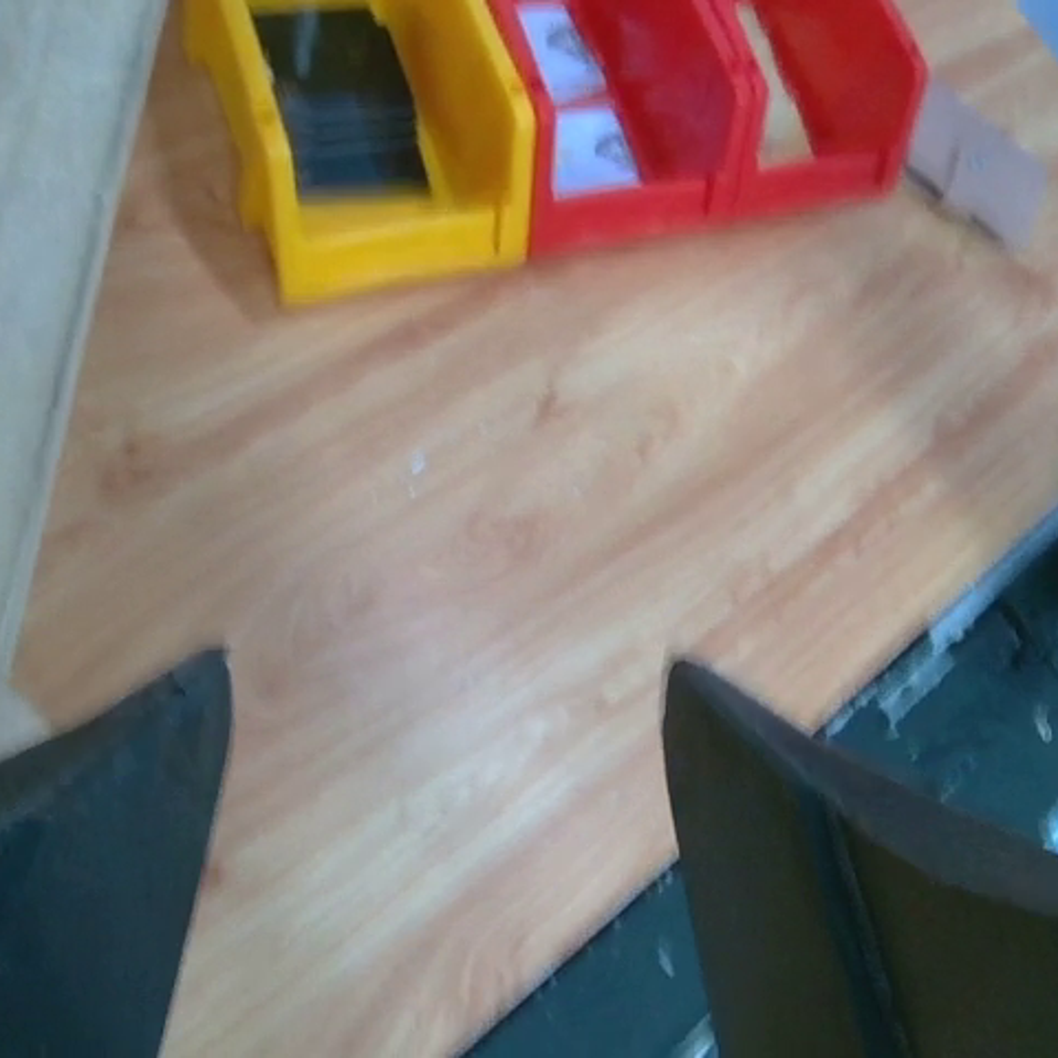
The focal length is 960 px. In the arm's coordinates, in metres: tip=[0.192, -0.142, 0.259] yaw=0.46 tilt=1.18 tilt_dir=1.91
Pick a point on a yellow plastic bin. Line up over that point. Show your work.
Yellow plastic bin: pixel (355, 243)
Spot straight below the gripper: (267, 747)
Offset right in the picture ≈ 0.021 m
Offset up in the picture ≈ 0.208 m
Picture right, in the arm's axes = (cos(yaw), sin(yaw)) = (cos(0.46), sin(0.46)) = (0.896, 0.444)
Picture up, in the arm's axes = (-sin(yaw), cos(yaw)) = (-0.444, 0.896)
Move = offset right × picture right + offset up × picture up = 0.021 × (0.896, 0.444) + 0.208 × (-0.444, 0.896) = (-0.074, 0.196) m
New position = tip + move = (0.192, -0.142) + (-0.074, 0.196) = (0.118, 0.054) m
Length of the move = √((-0.074)² + 0.196²) = 0.210 m
Lined up already (within 0.02 m)? 0.210 ≥ 0.02, so no
